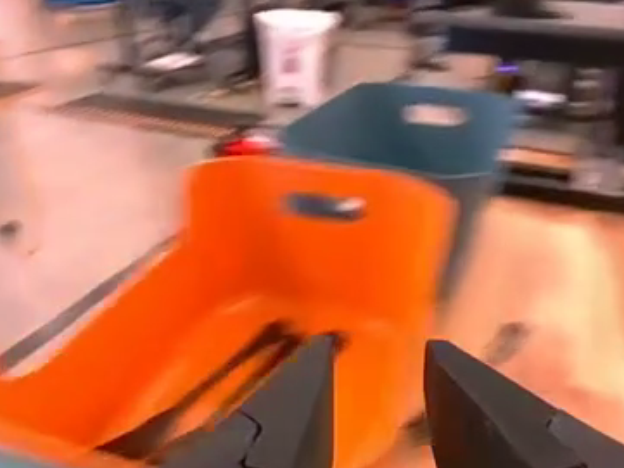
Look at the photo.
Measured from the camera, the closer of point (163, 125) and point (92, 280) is point (92, 280).
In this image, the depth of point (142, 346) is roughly 354 mm.
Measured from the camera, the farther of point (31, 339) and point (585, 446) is point (31, 339).
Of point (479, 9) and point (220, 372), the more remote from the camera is point (479, 9).
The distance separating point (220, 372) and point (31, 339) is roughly 1614 mm.
